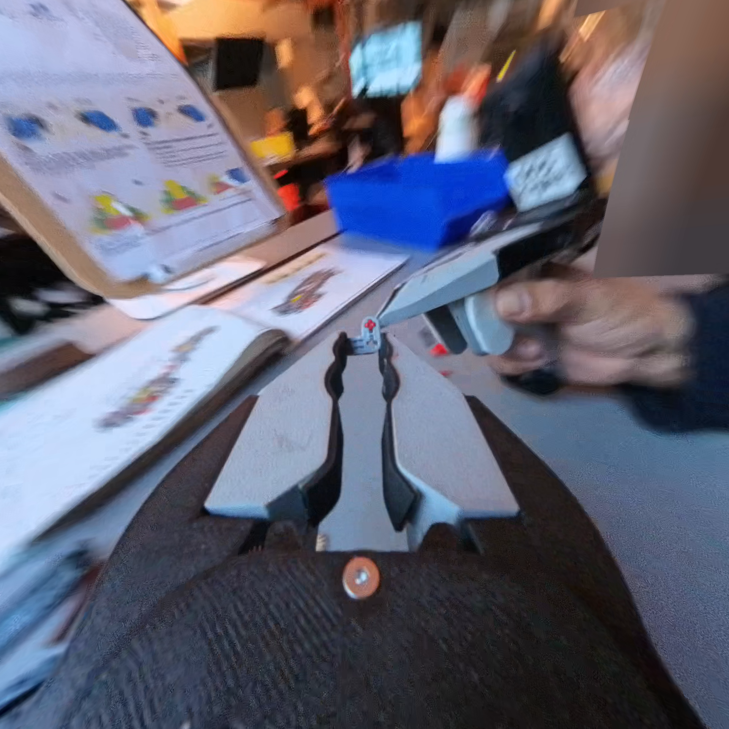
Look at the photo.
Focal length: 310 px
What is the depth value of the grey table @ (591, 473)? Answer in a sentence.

Along the camera's viewing axis, the grey table @ (591, 473) is 7.8 in out.

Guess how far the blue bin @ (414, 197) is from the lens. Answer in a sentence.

In this image, the depth of the blue bin @ (414, 197) is roughly 18.9 in.

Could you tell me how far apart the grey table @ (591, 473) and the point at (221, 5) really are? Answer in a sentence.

Between the grey table @ (591, 473) and the point at (221, 5), the distance is 308.4 in.

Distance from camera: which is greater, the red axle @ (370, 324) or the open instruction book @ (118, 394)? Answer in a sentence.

Between the red axle @ (370, 324) and the open instruction book @ (118, 394), the one lying at greater depth is the open instruction book.

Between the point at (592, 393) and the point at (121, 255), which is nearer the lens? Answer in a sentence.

Looking at the point at (121, 255) and the point at (592, 393), the camera sits closer to the point at (592, 393).

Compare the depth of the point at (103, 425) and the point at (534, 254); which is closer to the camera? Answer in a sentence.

Comparing how far the point at (103, 425) and the point at (534, 254) are from the camera, the nearer is the point at (534, 254).

